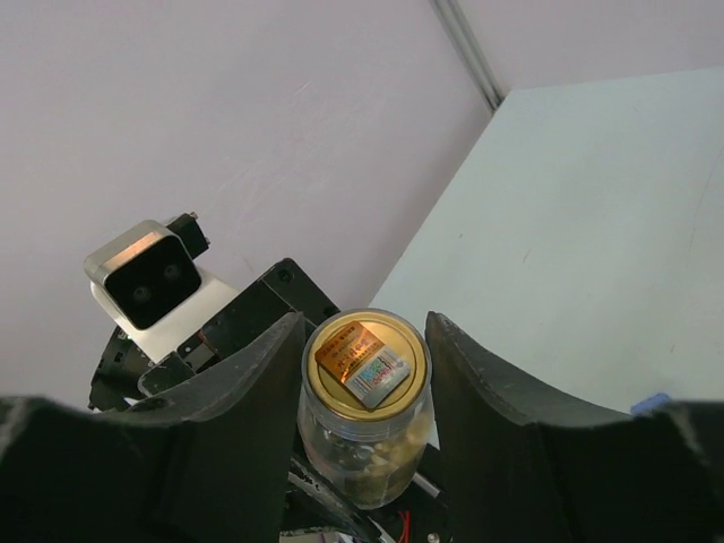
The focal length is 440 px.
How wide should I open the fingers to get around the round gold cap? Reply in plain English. Side to side, the width of the round gold cap is about 1.5 in.
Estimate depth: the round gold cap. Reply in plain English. The round gold cap appears at a camera distance of 5.6 in.
